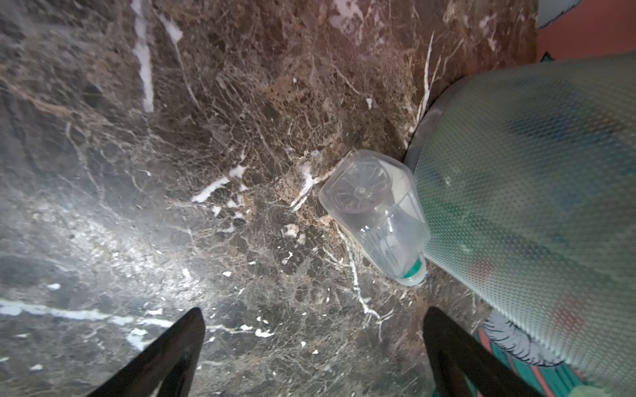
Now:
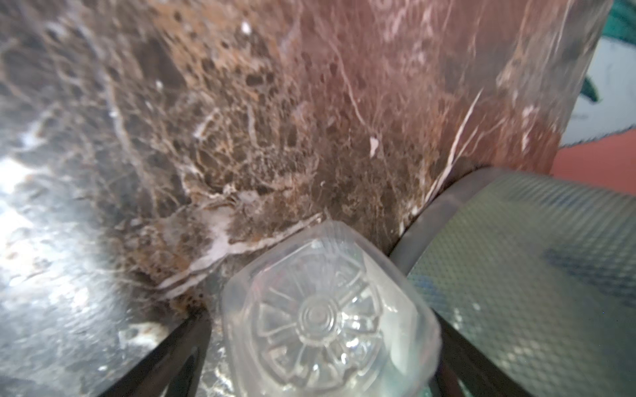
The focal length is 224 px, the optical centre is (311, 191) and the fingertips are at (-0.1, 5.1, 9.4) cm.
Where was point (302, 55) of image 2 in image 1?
[319, 77]
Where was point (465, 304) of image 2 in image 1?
[450, 173]
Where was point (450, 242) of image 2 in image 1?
[437, 139]
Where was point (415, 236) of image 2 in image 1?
[416, 145]
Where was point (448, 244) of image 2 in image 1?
[435, 141]
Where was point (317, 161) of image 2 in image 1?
[341, 124]
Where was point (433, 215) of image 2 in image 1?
[424, 127]
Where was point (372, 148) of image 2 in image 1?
[369, 104]
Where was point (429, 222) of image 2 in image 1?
[422, 133]
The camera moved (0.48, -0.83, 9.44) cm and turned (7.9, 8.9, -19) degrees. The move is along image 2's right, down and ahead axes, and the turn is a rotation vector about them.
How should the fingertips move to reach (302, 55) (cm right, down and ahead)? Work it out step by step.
In image 1: (319, 77)
Lens distortion: small, but non-square pixels can throw off triangulation
Depth ≈ 7.9 cm
Right of the camera ≈ -0.3 cm
Down from the camera ≈ -4.5 cm
Offset = (right, down, depth) - fingertips = (-0.3, -4.5, 7.9) - (-0.1, 5.1, 9.4) = (-0.2, -9.6, -1.5) cm
Would closing now pinch that exact spot? no
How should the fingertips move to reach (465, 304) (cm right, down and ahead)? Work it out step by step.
In image 1: (450, 173)
Lens distortion: small, but non-square pixels can throw off triangulation
Depth ≈ 11.6 cm
Right of the camera ≈ 8.0 cm
Down from the camera ≈ 5.5 cm
Offset = (right, down, depth) - fingertips = (8.0, 5.5, 11.6) - (-0.1, 5.1, 9.4) = (8.1, 0.4, 2.2) cm
Would closing now pinch that exact spot? no
